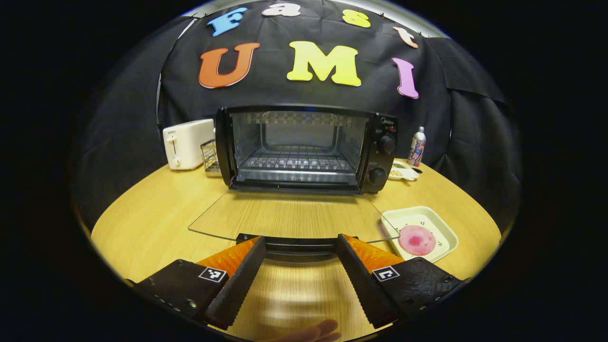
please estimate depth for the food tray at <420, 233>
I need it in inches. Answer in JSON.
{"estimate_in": 7.1}
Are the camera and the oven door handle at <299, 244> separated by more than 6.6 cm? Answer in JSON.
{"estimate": true}
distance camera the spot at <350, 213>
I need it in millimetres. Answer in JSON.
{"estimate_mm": 246}
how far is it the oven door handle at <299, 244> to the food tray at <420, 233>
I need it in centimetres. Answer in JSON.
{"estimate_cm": 21.1}
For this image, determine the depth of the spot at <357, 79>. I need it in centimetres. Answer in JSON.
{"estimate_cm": 49.7}
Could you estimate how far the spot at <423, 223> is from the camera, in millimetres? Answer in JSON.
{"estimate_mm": 203}
